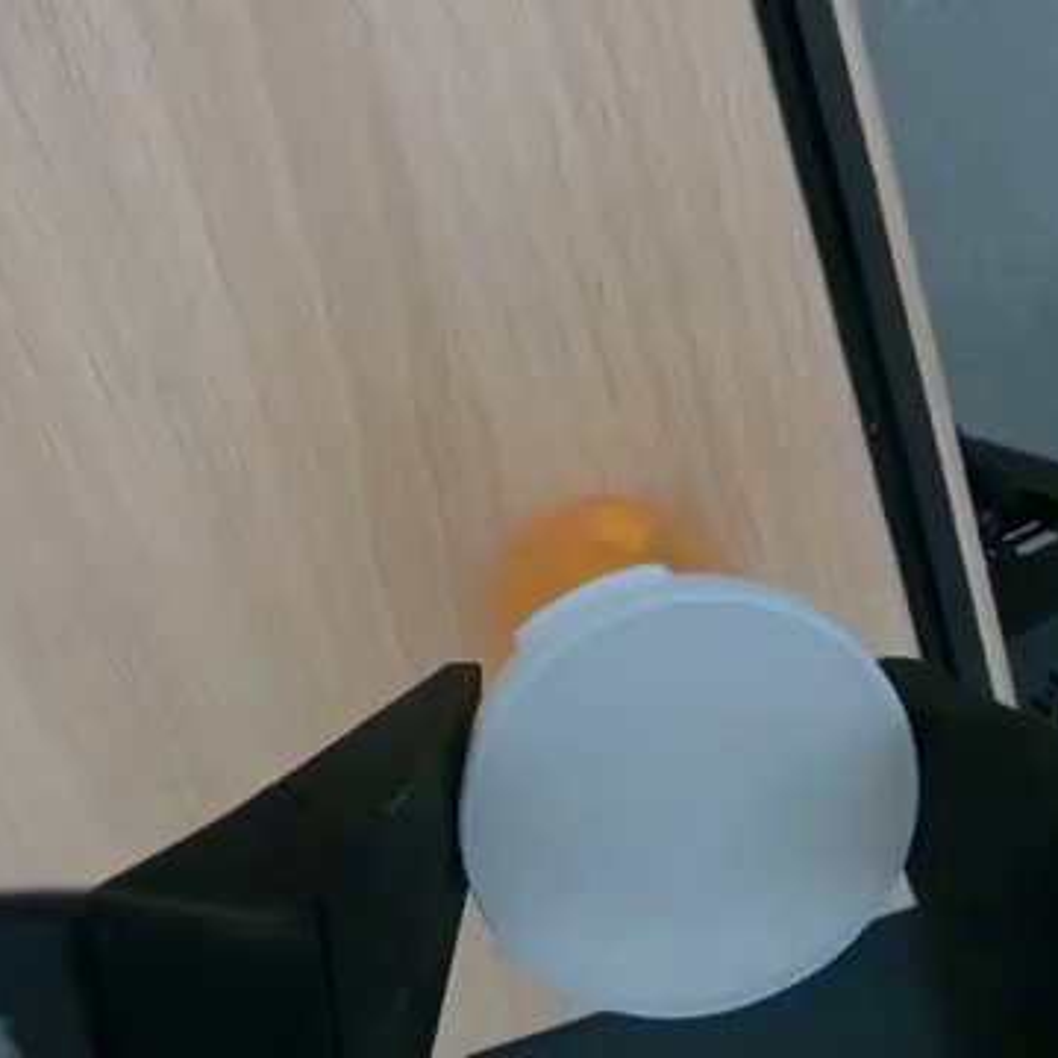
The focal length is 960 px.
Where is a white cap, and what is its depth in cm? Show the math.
Pixel: (692, 780)
Edges: (469, 767), (912, 825)
Span in the image = √((912 − 469)² + (825 − 767)²) = 447 px
Actual span ≈ 4.3 cm
Depth = focal length × actual span ÷ span in the image = 960 × 4.3 ÷ 447 = 9.2 cm
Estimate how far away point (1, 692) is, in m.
0.15
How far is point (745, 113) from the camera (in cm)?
13.7
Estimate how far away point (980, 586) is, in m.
0.17
